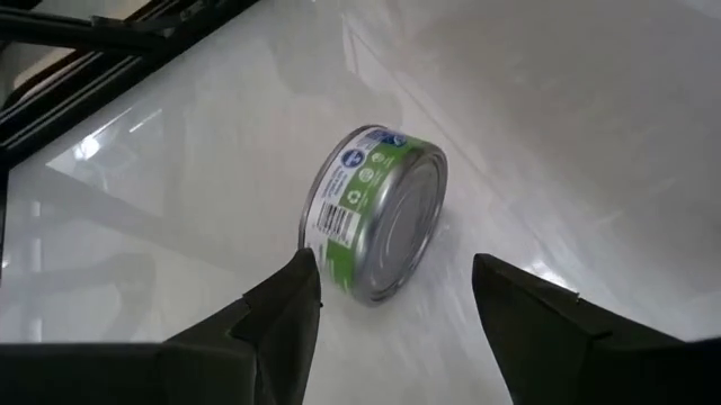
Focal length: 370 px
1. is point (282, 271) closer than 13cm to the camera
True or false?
true
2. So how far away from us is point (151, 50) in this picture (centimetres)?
35.6cm
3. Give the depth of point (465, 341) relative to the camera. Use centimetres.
18.7cm
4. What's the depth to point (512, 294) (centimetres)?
8.3cm
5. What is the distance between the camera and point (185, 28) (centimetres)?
35.7cm
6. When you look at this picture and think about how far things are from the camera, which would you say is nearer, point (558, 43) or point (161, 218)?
point (558, 43)
